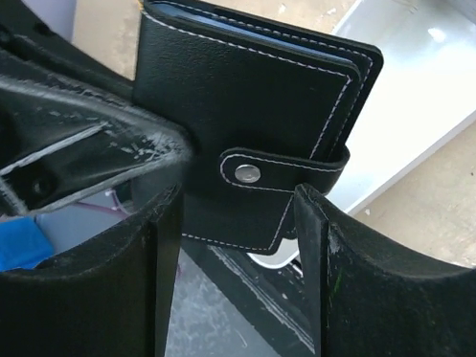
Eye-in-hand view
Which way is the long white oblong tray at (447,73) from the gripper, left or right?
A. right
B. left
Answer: A.
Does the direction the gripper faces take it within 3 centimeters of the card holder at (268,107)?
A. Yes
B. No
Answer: B.
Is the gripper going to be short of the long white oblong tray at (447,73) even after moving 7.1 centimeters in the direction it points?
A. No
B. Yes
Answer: B.
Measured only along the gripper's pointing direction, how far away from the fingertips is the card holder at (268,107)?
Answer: 0.6 centimeters
